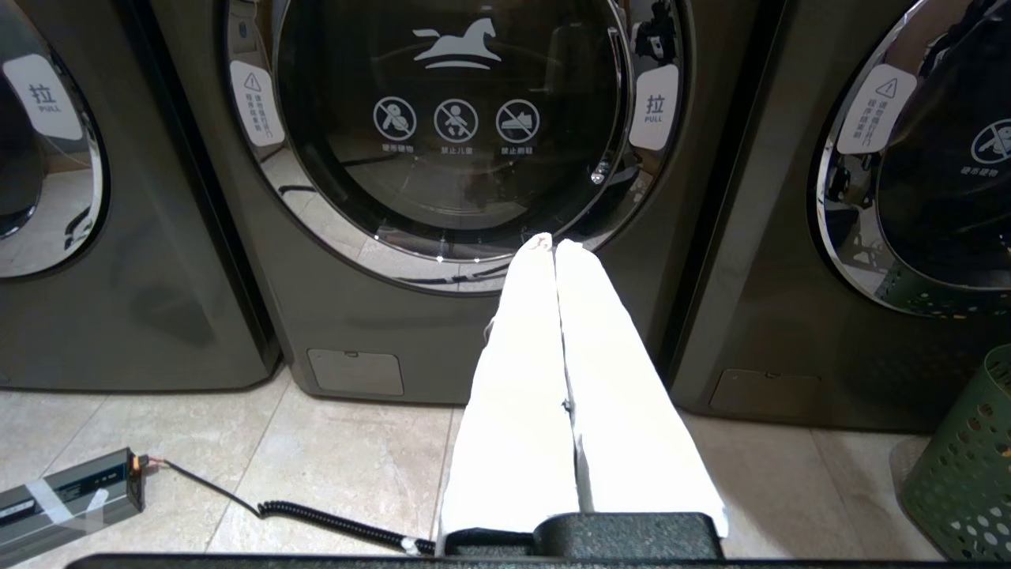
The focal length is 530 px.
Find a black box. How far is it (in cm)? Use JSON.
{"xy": [70, 494], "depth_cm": 81.0}
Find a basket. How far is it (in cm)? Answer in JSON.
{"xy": [967, 457], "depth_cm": 70.1}
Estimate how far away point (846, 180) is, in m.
0.637
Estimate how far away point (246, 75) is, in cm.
59.6
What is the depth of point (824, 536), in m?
0.806
